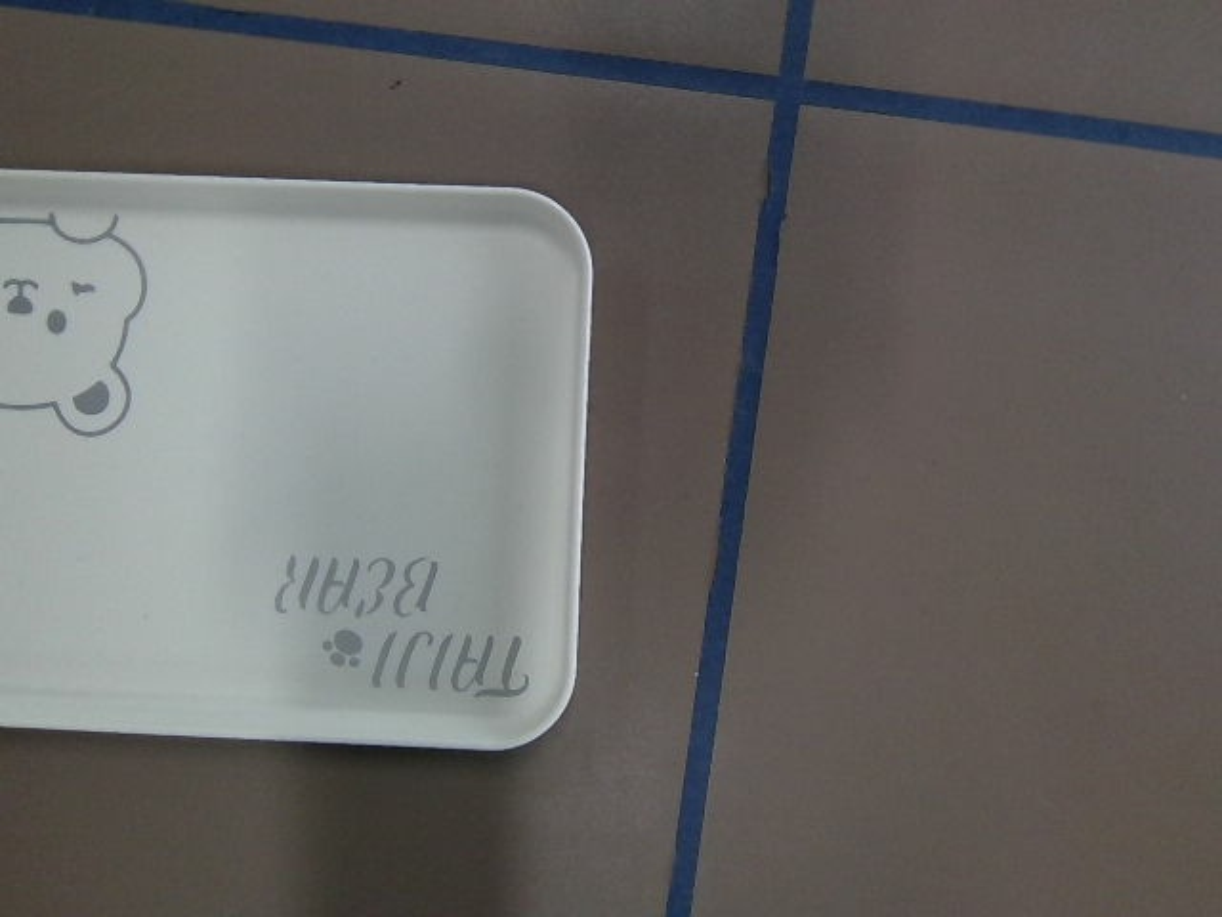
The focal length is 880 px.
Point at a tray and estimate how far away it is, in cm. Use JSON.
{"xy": [294, 400], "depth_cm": 36.1}
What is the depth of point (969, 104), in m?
0.359
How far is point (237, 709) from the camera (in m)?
0.361
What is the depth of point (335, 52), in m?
0.360
